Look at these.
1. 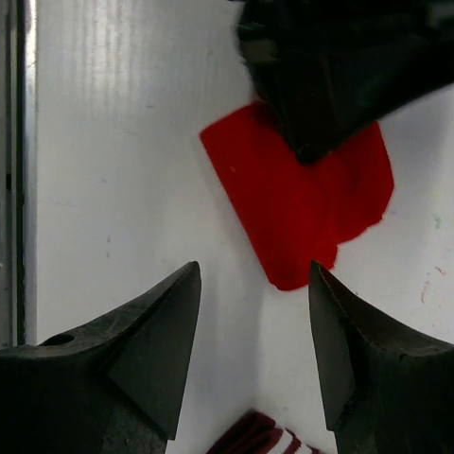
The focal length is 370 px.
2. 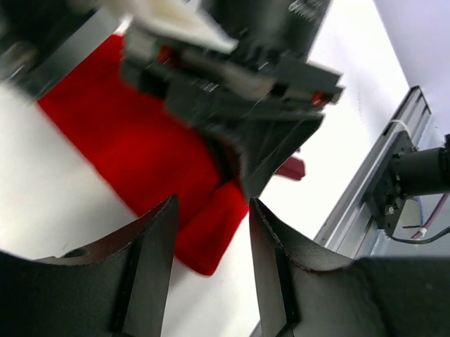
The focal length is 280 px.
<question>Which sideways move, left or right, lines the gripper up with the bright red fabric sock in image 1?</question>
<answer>right</answer>
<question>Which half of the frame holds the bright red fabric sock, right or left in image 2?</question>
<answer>left</answer>
